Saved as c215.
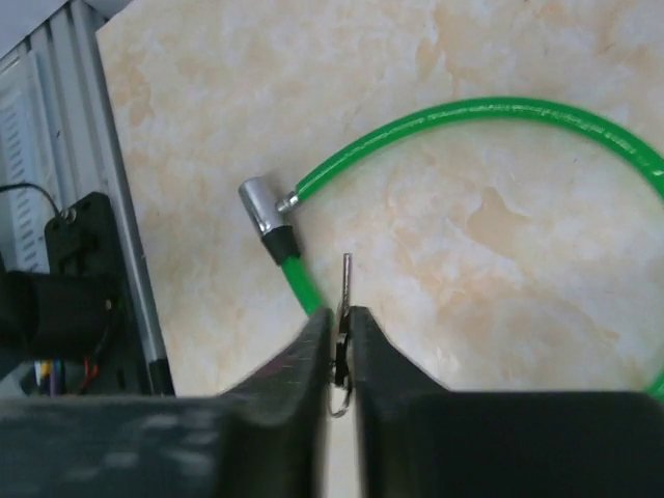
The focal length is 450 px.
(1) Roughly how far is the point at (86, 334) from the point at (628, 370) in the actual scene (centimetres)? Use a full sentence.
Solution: The segment joining the point at (86, 334) and the point at (628, 370) has a length of 33.3 centimeters.
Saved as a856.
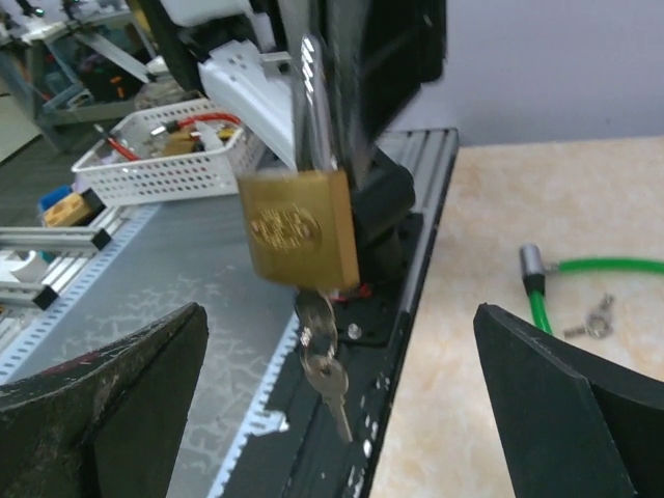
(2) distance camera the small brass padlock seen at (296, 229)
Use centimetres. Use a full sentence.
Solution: From the lens, the small brass padlock seen at (296, 229) is about 12.0 centimeters away.
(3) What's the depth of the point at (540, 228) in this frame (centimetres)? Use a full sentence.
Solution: The camera sees the point at (540, 228) at a depth of 49.6 centimeters.
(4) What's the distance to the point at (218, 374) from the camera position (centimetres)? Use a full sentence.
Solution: From the viewpoint of this photo, the point at (218, 374) is 47.3 centimeters away.
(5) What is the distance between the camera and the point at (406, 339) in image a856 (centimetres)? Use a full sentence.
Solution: From the lens, the point at (406, 339) in image a856 is about 44.6 centimeters away.
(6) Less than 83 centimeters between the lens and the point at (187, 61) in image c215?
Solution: Yes
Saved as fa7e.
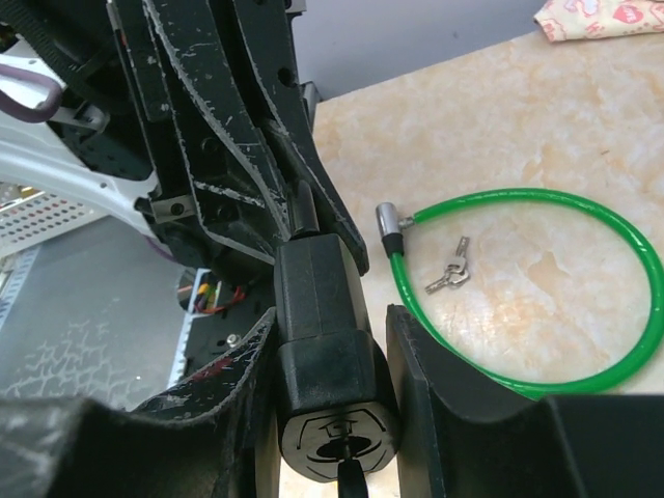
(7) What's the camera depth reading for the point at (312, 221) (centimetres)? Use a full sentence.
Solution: Measured from the camera, the point at (312, 221) is 14.8 centimeters away.
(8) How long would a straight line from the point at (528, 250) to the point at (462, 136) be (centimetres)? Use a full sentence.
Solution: Between the point at (528, 250) and the point at (462, 136), the distance is 16.4 centimeters.
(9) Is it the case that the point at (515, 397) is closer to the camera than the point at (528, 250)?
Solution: Yes
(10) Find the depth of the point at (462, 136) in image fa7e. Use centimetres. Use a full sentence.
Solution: The scene depth at the point at (462, 136) in image fa7e is 48.3 centimeters.
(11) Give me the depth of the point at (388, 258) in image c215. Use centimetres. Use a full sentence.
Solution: The camera is separated from the point at (388, 258) in image c215 by 26.5 centimeters.
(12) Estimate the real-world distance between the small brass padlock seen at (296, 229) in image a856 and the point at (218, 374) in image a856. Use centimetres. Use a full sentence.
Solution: Between the small brass padlock seen at (296, 229) in image a856 and the point at (218, 374) in image a856, the distance is 39.3 centimeters.
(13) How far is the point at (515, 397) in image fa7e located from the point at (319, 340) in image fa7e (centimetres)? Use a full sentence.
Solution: The point at (515, 397) in image fa7e and the point at (319, 340) in image fa7e are 4.3 centimeters apart.
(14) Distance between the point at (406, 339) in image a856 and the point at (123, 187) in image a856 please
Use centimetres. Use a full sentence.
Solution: As the crow flies, the point at (406, 339) in image a856 to the point at (123, 187) in image a856 is 56.1 centimeters.
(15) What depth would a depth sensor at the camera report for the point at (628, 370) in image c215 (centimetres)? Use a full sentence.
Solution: The estimated depth of the point at (628, 370) in image c215 from the camera is 20.3 centimeters.
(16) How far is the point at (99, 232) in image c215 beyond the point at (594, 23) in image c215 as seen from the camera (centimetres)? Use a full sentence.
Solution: The point at (99, 232) in image c215 is farther from the camera than the point at (594, 23) in image c215 by 13.0 centimeters.
